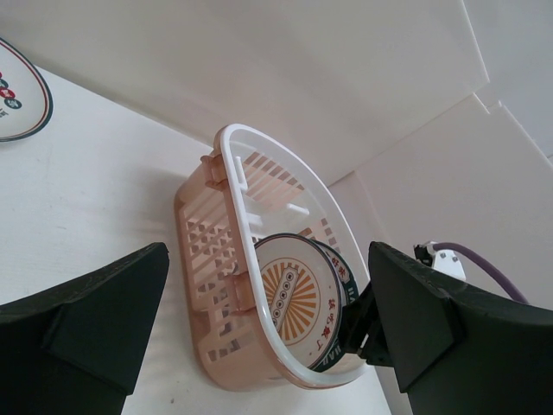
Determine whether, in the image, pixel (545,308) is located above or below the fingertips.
below

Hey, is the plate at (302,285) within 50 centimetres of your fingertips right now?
yes

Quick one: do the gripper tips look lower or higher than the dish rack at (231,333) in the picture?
higher

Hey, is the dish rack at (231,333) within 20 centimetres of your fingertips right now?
no

